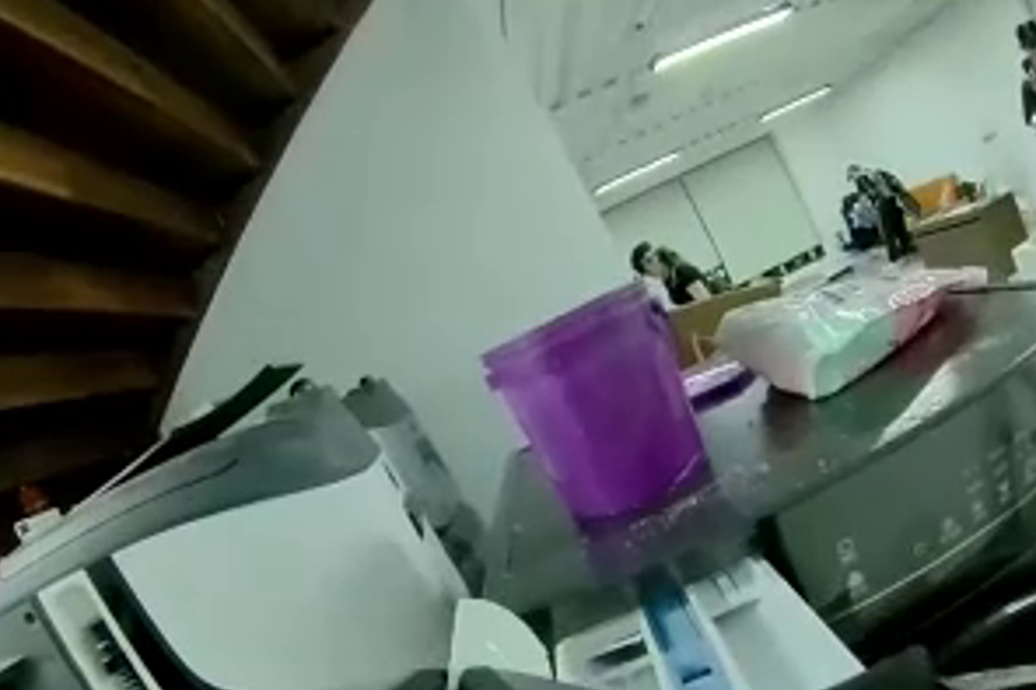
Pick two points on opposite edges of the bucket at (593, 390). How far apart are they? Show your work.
Physical span ~ 13.2 cm
Edge pixels: (533, 447), (677, 375)
Span in the image = sqrt((677 - 533)**2 + (447 - 375)**2) = 161 px
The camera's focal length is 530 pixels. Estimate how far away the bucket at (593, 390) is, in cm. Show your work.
Depth = focal length * physical span / span in the image = 530 * 13.2 / 161 = 43.5 cm
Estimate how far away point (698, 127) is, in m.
3.752
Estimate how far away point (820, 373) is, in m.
0.402
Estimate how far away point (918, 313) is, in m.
0.401
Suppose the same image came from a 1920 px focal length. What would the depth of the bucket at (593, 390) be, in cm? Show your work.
Depth = focal length * physical span / span in the image = 1920 * 13.2 / 161 = 157.4 cm
